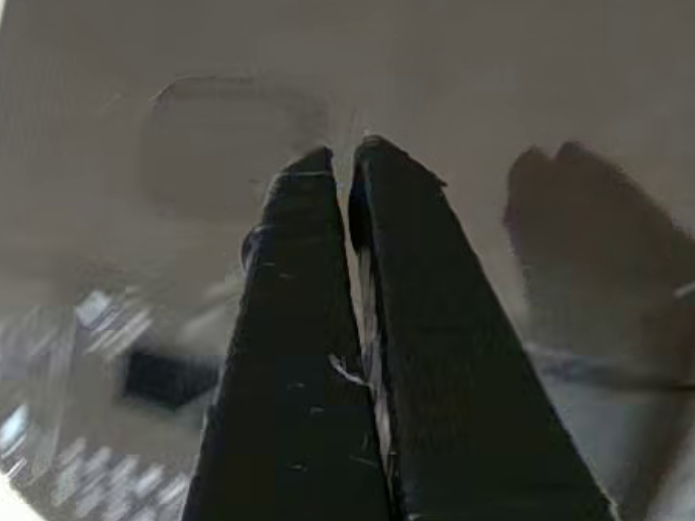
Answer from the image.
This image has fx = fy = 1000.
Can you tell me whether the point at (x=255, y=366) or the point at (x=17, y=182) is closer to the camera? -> the point at (x=255, y=366)
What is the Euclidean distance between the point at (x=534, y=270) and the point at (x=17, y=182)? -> 175 mm
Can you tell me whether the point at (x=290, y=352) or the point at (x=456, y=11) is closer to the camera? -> the point at (x=290, y=352)
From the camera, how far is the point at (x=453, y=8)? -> 228 mm
